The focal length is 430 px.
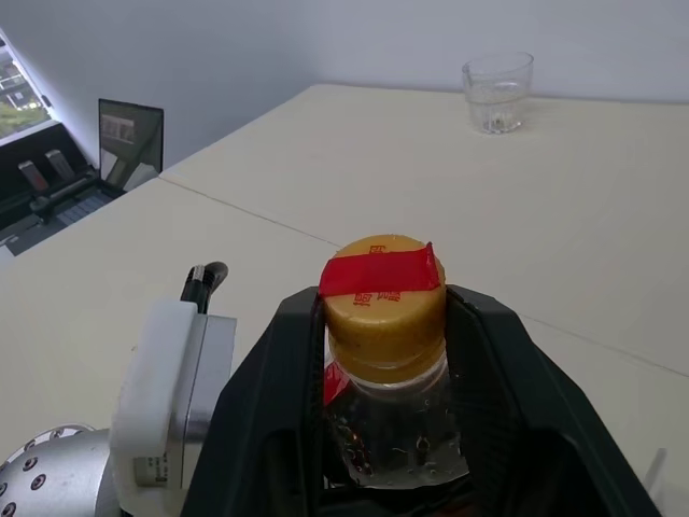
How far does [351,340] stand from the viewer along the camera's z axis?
8.8 cm

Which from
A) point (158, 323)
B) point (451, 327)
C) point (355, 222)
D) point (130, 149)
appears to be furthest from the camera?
point (130, 149)

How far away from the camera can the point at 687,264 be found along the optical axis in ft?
1.03

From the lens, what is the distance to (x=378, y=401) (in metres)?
0.10

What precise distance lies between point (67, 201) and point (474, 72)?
0.94 metres

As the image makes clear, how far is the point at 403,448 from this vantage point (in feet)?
0.32

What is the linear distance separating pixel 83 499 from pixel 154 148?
0.86m

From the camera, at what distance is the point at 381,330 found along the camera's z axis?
0.08 meters

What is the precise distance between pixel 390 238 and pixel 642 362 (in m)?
0.25

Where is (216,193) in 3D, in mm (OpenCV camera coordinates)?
(-170, -90, 590)

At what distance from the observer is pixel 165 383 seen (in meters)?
0.10

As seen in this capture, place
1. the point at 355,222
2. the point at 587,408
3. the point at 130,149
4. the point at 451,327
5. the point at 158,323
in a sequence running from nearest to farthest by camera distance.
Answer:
1. the point at 587,408
2. the point at 451,327
3. the point at 158,323
4. the point at 355,222
5. the point at 130,149

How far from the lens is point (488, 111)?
0.53m

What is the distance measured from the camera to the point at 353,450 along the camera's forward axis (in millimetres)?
102

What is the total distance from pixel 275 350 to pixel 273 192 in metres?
0.50

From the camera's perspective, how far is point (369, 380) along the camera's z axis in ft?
0.31

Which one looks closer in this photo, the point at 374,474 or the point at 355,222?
the point at 374,474

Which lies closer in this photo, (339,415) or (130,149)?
(339,415)

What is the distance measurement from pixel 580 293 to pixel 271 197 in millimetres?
367

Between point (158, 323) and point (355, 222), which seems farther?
point (355, 222)

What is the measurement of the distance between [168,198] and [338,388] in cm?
57.8

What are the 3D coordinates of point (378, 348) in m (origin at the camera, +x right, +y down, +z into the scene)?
(0.008, 0.018, 0.086)

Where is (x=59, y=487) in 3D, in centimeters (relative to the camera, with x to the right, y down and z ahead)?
(-9.8, 8.0, 14.7)
